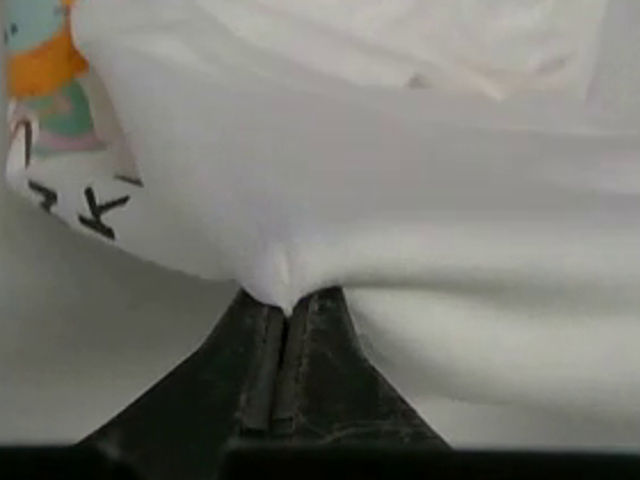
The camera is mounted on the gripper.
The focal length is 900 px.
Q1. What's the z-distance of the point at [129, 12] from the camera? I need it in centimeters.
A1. Approximately 29.1 centimeters.

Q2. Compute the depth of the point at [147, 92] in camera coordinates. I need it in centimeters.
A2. Close to 23.5 centimeters.

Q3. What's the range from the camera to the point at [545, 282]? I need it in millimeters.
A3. I'd estimate 168 millimeters.

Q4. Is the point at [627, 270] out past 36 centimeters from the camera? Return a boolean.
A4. False

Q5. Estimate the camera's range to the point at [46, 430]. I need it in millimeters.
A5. Roughly 347 millimeters from the viewpoint.

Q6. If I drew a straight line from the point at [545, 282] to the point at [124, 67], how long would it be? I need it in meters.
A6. I'd say 0.138 meters.

